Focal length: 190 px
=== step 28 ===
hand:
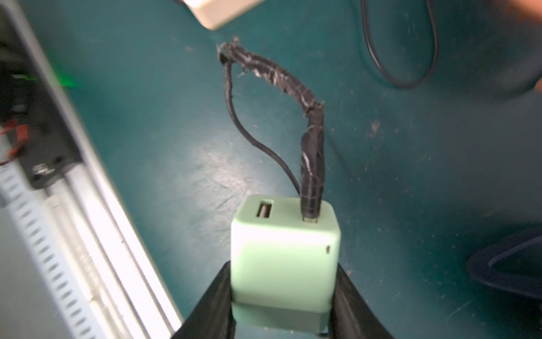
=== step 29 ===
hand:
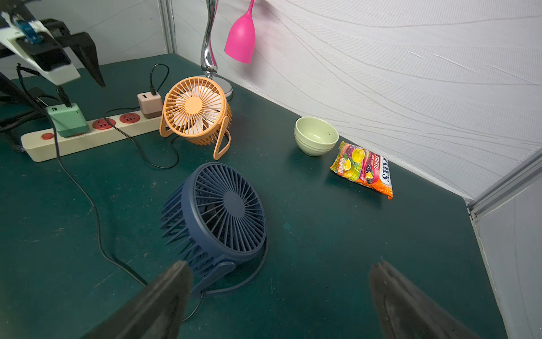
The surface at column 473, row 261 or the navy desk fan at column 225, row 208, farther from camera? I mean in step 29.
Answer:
surface at column 473, row 261
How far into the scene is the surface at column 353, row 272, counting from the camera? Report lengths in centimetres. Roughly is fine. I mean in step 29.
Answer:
33
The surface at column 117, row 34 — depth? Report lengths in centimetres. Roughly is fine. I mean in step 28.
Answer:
20
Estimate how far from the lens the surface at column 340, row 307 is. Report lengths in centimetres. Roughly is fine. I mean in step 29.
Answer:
28
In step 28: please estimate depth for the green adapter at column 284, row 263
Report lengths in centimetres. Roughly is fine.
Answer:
7
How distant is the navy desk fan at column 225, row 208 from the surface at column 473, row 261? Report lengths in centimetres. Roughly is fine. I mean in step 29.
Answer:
52
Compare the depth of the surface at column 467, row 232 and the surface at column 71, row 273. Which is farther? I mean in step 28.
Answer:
surface at column 71, row 273
